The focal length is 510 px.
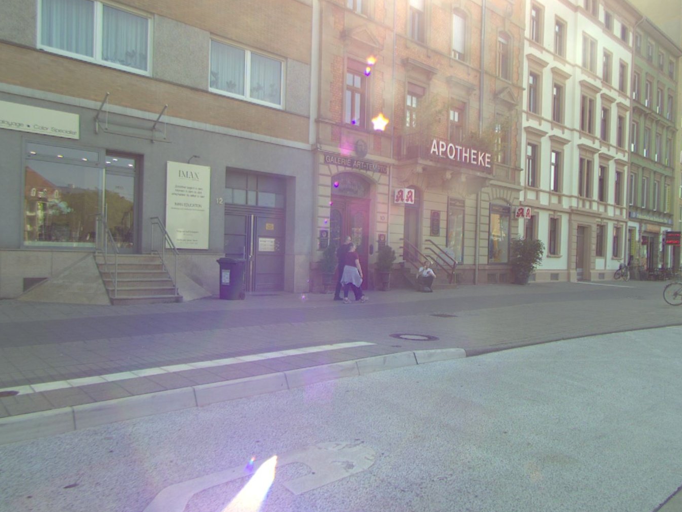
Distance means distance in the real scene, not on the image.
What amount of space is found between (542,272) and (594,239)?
20.5 ft

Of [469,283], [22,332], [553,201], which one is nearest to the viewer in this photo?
[22,332]

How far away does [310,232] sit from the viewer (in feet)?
53.5

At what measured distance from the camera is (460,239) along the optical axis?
72.6 ft

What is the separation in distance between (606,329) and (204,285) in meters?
9.62

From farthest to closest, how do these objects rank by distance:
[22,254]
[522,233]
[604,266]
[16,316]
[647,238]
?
[647,238], [604,266], [522,233], [22,254], [16,316]

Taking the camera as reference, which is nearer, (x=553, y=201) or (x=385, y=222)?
(x=385, y=222)

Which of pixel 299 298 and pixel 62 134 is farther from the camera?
pixel 299 298

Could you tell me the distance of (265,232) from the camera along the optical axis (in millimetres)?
15809

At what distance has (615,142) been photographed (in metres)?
32.7

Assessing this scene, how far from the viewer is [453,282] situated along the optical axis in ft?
70.7

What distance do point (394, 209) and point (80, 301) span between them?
11.6 metres

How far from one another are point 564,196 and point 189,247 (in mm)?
21981

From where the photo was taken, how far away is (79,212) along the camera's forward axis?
1678 centimetres

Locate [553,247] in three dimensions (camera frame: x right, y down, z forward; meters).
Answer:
(11.43, -0.44, 28.06)

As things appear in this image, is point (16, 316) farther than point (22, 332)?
Yes

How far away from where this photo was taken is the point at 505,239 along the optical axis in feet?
80.6

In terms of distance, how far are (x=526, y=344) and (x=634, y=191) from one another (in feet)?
109

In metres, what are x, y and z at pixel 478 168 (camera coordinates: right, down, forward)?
(5.56, -3.41, 20.93)

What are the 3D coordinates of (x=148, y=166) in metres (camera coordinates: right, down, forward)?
(-4.94, -2.19, 12.67)

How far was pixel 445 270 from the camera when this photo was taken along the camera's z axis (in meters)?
21.1

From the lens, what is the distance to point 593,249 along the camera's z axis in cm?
3058

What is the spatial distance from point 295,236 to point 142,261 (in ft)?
17.1
